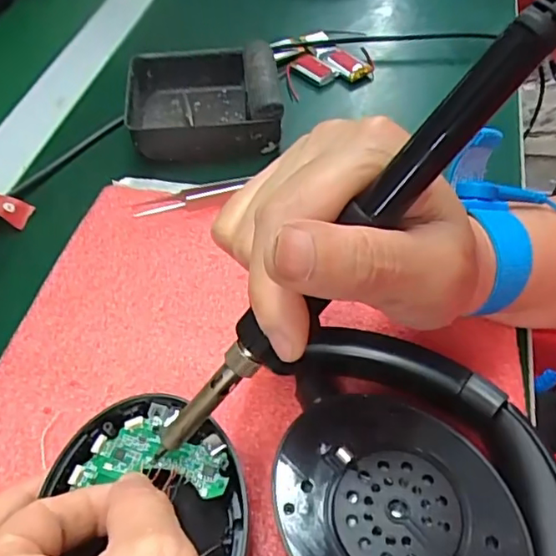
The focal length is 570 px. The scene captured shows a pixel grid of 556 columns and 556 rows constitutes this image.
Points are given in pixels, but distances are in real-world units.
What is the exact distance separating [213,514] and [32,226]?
209mm

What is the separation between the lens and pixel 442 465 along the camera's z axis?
0.20 m

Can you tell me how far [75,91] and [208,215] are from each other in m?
0.17

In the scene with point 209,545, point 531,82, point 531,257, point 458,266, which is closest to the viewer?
point 458,266

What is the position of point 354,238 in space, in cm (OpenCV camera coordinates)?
(2.0, -1.0, 14.9)

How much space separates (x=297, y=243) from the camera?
0.473 feet

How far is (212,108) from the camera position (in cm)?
39.3

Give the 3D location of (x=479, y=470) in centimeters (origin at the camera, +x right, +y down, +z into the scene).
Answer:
(6.9, 6.6, 19.7)

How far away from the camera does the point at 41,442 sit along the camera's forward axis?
23.9 cm

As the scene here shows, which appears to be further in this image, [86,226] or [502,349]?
[86,226]

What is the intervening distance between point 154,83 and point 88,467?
268 millimetres

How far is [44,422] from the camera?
0.803 feet

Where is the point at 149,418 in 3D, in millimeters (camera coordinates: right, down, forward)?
(-50, 55, 225)

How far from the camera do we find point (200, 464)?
0.21 metres

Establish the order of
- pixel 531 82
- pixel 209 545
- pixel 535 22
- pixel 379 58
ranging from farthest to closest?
pixel 531 82, pixel 379 58, pixel 209 545, pixel 535 22

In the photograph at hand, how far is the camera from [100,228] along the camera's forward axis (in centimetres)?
31.4

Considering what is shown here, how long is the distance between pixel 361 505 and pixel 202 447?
0.06m

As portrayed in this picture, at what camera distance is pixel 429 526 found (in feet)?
0.61

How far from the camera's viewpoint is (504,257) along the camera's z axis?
0.22 metres

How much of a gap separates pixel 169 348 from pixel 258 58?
19.7cm

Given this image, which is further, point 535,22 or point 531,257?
point 531,257

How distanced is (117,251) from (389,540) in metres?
0.20

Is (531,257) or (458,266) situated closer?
(458,266)
